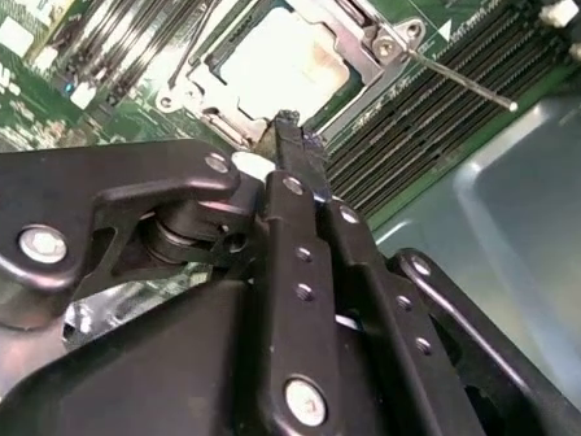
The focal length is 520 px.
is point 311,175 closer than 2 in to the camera no
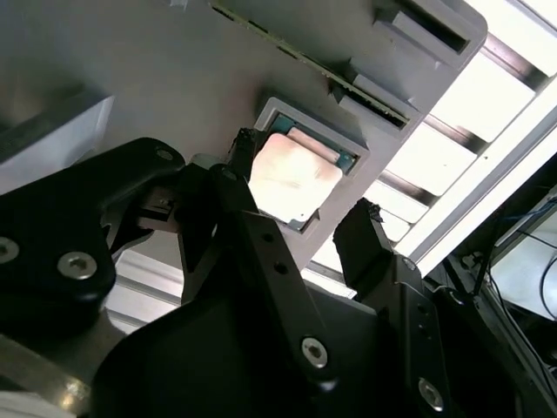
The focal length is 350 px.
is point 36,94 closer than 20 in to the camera yes
